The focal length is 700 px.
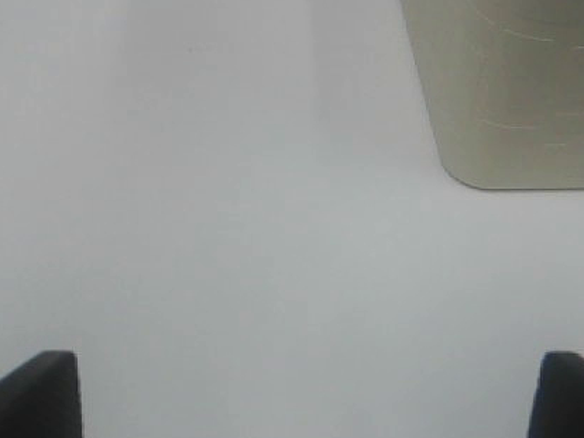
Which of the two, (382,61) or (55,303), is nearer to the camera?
(55,303)

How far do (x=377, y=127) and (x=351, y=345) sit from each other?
0.605ft

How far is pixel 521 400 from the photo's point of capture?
0.389 meters

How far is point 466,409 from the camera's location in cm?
38.4

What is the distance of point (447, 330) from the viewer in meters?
0.414

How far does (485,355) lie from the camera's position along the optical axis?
0.405m

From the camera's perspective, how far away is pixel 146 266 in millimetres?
430

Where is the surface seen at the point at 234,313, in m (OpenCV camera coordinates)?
(-0.033, 0.055, 0.413)

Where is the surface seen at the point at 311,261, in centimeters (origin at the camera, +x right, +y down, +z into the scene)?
(1.2, 2.6, 44.0)

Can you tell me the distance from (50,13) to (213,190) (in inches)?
9.37

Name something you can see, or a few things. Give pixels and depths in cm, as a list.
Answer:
- beige bin (576,64): 39.5 cm

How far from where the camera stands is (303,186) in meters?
0.479

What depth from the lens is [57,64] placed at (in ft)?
1.791

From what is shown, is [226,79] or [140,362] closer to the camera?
[140,362]

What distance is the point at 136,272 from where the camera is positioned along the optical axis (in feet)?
1.401

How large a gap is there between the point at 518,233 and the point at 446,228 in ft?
0.156

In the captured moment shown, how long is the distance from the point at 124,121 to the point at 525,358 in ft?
1.027

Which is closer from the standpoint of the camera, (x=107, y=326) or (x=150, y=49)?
(x=107, y=326)
